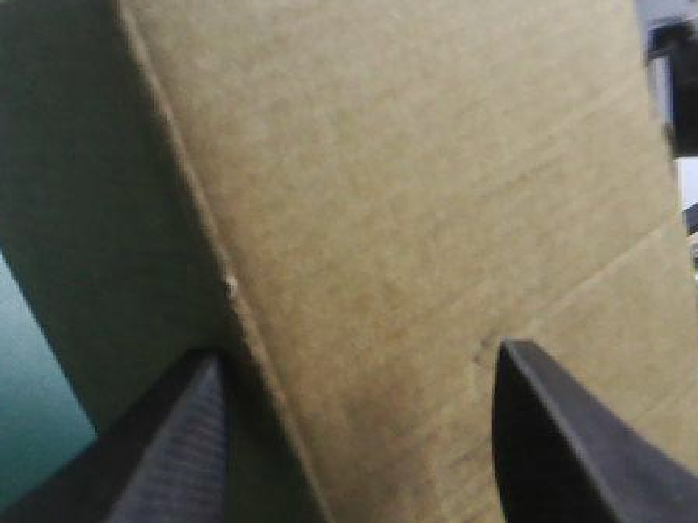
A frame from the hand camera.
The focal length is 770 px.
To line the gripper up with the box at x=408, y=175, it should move 0.01 metres right and 0.03 metres up.
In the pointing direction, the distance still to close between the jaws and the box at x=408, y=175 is 0.02 metres.
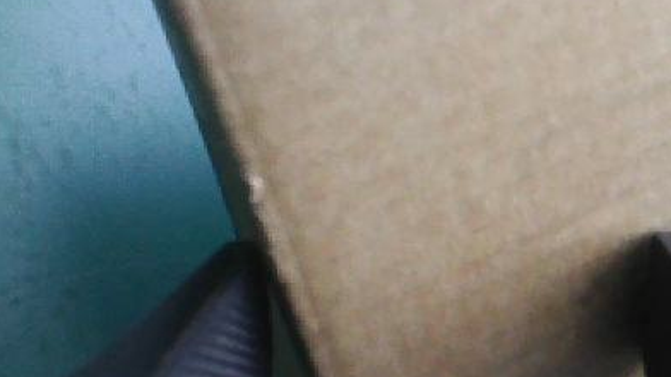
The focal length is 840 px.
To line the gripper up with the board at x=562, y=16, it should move 0.01 metres right and 0.04 metres up.
